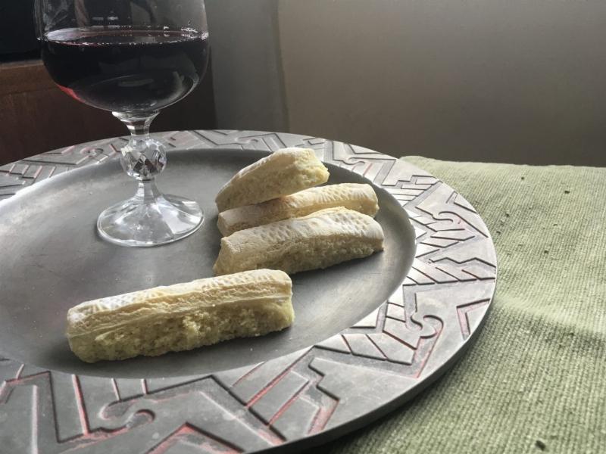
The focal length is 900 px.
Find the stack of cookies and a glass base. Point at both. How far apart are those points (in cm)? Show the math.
Stack of cookies: pixel (294, 217), depth: about 50.0 cm
Glass base: pixel (150, 220), depth: about 52.4 cm
Offset in the image plane: about 8.4 cm
Depth offset = 52.4 - 50.0 = 2.4 cm
Total distance = sqrt(offset in the image plane^2 + depth offset^2) = sqrt(8.4^2 + 2.4^2) = 8.7 cm
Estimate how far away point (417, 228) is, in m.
0.51
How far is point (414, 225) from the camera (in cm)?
51.6
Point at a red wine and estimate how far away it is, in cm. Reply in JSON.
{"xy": [126, 65], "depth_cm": 47.4}
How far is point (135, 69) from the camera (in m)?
0.48
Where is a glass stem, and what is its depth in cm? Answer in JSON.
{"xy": [142, 149], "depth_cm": 52.3}
